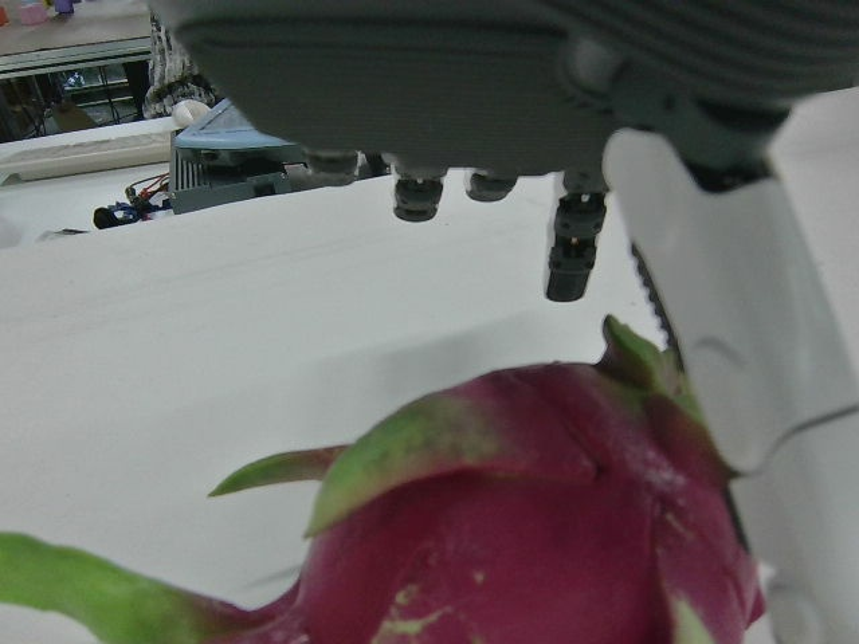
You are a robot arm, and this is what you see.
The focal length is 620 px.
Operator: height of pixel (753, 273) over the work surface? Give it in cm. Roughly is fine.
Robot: 17 cm
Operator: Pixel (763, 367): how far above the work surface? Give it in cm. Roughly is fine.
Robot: 16 cm
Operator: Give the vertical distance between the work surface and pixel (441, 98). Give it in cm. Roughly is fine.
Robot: 18 cm
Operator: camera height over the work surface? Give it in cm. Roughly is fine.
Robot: 21 cm
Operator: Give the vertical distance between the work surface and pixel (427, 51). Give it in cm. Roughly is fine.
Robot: 19 cm
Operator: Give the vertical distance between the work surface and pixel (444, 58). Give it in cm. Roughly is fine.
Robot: 19 cm
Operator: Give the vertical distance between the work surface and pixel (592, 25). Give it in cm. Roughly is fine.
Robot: 20 cm
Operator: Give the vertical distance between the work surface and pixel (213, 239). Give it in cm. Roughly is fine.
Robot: 0 cm
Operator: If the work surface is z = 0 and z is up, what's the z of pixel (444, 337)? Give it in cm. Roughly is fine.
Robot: 0 cm
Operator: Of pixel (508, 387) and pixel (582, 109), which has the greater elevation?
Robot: pixel (582, 109)
